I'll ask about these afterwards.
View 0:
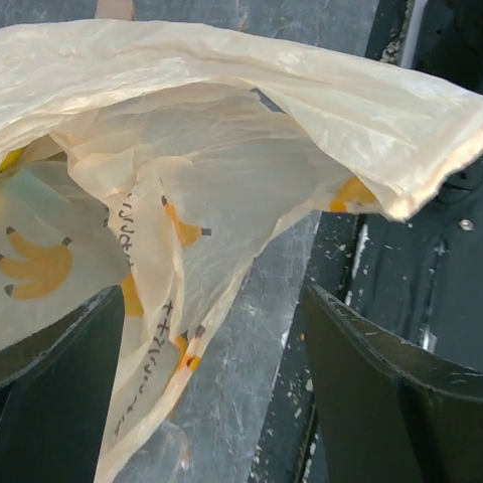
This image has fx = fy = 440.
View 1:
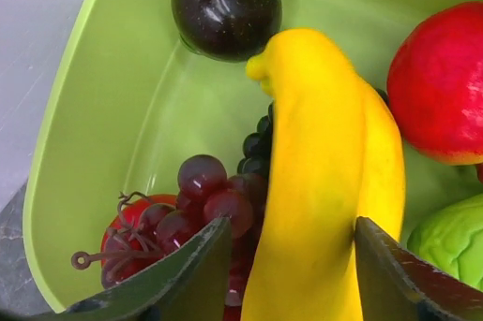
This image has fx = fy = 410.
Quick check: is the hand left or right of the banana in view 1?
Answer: left
